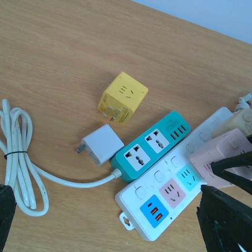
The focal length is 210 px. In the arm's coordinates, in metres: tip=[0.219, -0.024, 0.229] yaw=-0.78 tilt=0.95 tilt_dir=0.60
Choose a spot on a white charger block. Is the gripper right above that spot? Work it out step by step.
White charger block: pixel (101, 145)
Where the gripper would land: (65, 217)
Gap right in the picture ≈ 0.044 m
Gap up in the picture ≈ 0.104 m
Picture right, in the arm's axes = (cos(yaw), sin(yaw)) = (cos(-0.78), sin(-0.78)) = (0.711, -0.703)
Picture up, in the arm's axes = (-sin(yaw), cos(yaw)) = (0.703, 0.711)
Move = gap right × picture right + gap up × picture up = 0.044 × (0.711, -0.703) + 0.104 × (0.703, 0.711) = (0.104, 0.043) m
Goal = tip + move = (0.219, -0.024) + (0.104, 0.043) = (0.323, 0.019) m
Distance to move = √(0.104² + 0.043²) = 0.113 m
Lined up (within 0.02 m)? 0.113 ≥ 0.02, so no
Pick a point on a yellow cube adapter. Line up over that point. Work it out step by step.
Yellow cube adapter: pixel (122, 98)
Where the gripper would land: (65, 217)
Gap right in the picture ≈ 0.069 m
Gap up in the picture ≈ 0.175 m
Picture right, in the arm's axes = (cos(yaw), sin(yaw)) = (cos(-0.78), sin(-0.78)) = (0.711, -0.703)
Picture up, in the arm's axes = (-sin(yaw), cos(yaw)) = (0.703, 0.711)
Move = gap right × picture right + gap up × picture up = 0.069 × (0.711, -0.703) + 0.175 × (0.703, 0.711) = (0.172, 0.076) m
Goal = tip + move = (0.219, -0.024) + (0.172, 0.076) = (0.391, 0.052) m
Distance to move = √(0.172² + 0.076²) = 0.188 m
Lined up to begin with (within 0.02 m)? 0.188 ≥ 0.02, so no
